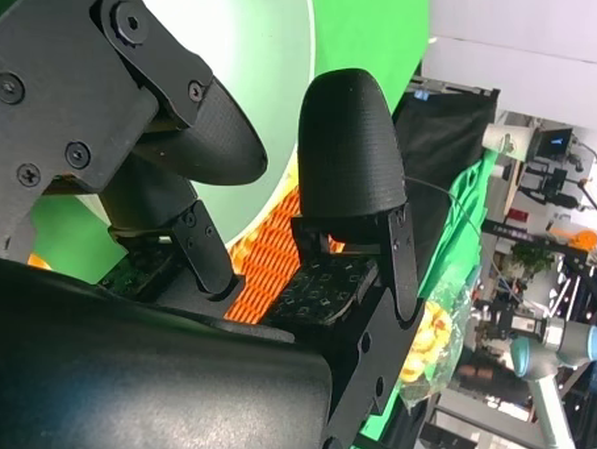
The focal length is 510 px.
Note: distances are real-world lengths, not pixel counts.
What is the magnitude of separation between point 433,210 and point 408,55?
328 millimetres

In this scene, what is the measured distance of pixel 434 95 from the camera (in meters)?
1.198

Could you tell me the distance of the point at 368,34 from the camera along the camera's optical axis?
0.659 meters

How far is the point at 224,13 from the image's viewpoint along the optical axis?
37.6cm

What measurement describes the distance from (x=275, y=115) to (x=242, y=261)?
155 mm

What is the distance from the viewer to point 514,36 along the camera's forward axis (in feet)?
7.627

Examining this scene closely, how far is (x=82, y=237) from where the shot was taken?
338 mm

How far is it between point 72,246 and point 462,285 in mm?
919

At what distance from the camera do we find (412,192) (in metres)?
1.048

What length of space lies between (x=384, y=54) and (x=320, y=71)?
19.4cm

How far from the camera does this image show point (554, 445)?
4.732 ft

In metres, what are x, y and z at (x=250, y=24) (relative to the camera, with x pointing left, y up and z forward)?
(0.034, 0.145, 0.380)

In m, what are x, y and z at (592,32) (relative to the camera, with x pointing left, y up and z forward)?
(-1.281, 0.839, 2.166)

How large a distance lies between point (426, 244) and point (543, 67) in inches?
73.65

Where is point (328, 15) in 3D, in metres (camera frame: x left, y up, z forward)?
(-0.032, 0.224, 0.555)

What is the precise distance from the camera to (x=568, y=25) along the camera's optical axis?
7.166 ft

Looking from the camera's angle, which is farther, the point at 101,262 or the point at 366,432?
the point at 366,432

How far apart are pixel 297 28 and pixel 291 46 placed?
14mm

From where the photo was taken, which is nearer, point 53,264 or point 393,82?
point 53,264

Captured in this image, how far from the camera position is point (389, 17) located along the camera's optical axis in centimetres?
70.4
